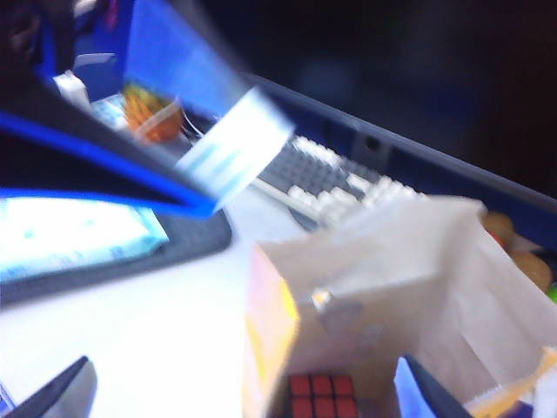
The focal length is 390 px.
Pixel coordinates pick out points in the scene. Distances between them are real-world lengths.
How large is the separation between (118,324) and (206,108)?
15.52 inches

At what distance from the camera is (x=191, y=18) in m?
0.144

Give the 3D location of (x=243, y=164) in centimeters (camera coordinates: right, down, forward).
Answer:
(-1.3, -1.4, 12.5)

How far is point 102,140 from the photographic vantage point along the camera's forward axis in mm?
109

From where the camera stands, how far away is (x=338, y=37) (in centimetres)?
48.2

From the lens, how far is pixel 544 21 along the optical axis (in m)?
0.348

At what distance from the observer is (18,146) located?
0.411 ft

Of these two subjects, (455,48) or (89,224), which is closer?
(455,48)

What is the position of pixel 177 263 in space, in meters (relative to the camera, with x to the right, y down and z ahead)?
(-0.147, 0.077, 0.546)

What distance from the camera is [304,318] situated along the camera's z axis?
0.922ft

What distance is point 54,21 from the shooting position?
0.129 metres

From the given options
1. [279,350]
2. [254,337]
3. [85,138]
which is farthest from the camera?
[254,337]

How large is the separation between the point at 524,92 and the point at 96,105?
2.369 ft

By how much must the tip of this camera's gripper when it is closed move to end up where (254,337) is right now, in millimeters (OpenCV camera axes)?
(-8, 39, 138)

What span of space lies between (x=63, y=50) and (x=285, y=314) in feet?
0.451

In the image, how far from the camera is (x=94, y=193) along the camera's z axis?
11.9cm

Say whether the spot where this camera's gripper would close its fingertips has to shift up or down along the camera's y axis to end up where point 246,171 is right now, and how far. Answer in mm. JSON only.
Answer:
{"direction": "up", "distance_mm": 48}

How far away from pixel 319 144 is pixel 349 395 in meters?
0.504

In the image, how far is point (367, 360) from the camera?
35.6 centimetres

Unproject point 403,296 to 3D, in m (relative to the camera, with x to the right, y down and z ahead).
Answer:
(0.084, 0.062, 0.279)

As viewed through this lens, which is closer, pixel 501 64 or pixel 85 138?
pixel 85 138

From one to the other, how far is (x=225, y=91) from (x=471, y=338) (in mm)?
218

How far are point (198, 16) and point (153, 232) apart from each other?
407 millimetres

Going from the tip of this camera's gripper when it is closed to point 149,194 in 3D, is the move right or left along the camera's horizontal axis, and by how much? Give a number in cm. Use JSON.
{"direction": "left", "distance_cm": 3.2}

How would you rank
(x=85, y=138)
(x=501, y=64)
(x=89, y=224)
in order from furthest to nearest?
1. (x=89, y=224)
2. (x=501, y=64)
3. (x=85, y=138)

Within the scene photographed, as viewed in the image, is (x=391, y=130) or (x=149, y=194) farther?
(x=391, y=130)

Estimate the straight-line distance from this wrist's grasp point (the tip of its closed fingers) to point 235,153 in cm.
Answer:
6.2
